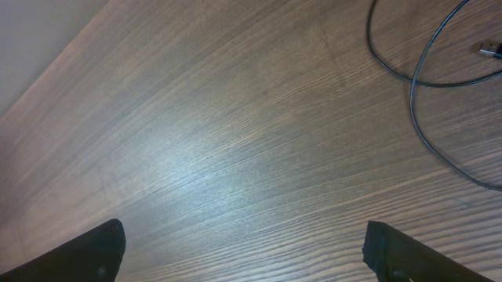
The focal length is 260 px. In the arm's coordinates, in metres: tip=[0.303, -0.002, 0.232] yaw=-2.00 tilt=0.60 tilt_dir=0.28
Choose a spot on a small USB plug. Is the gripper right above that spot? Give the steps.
Small USB plug: at (490, 49)
Spot straight below the gripper: (329, 170)
Gap right in the image ≈ 0.155 m
Gap up in the image ≈ 0.128 m
Image right, in the arm's axes = (cos(yaw), sin(yaw)) = (cos(-2.00), sin(-2.00)) = (-0.416, -0.909)
Image up, in the arm's axes = (-sin(yaw), cos(yaw)) = (0.909, -0.416)
Move = gap right * image right + gap up * image up = 0.155 * (-0.416, -0.909) + 0.128 * (0.909, -0.416) = (0.052, -0.194) m
Goal = tip + move = (0.303, -0.002) + (0.052, -0.194) = (0.355, -0.196) m
Distance to move = sqrt(0.052^2 + (-0.194)^2) = 0.201 m
Lined up (within 0.02 m)? 0.201 >= 0.02, so no
